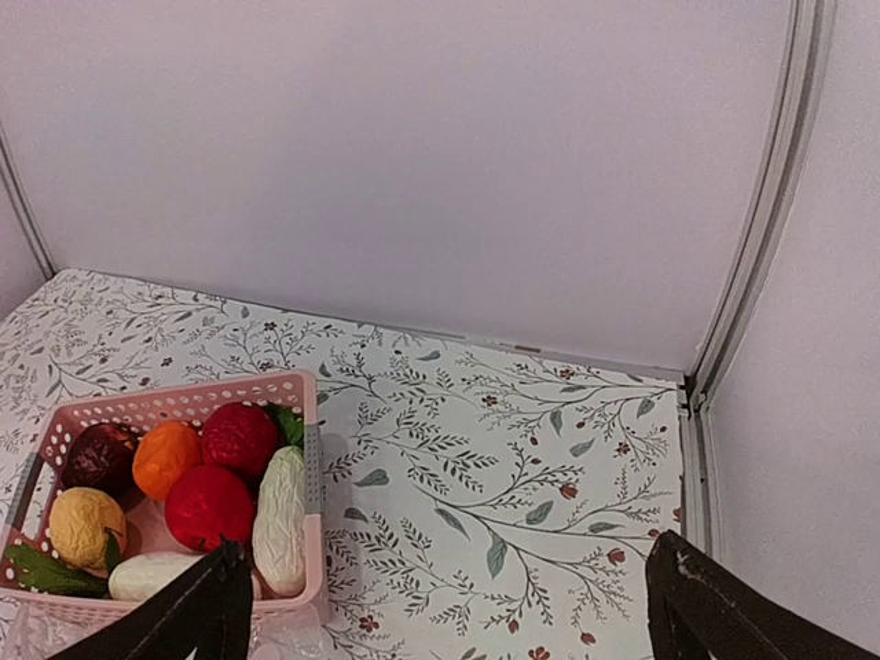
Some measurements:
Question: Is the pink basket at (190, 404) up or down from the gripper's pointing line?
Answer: It's down.

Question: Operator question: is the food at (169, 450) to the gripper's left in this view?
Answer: Yes.

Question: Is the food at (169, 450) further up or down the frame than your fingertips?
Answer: In the frame, the food at (169, 450) appears further up.

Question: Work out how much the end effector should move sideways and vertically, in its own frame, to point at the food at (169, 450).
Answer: Shift 23.3 cm left and 15.5 cm down.

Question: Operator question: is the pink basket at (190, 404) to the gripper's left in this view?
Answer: Yes.

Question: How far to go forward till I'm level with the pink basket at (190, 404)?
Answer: Approximately 25.9 cm.

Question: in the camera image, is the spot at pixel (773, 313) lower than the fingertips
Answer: No.

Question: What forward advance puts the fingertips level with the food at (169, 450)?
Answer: Close to 20.6 cm.

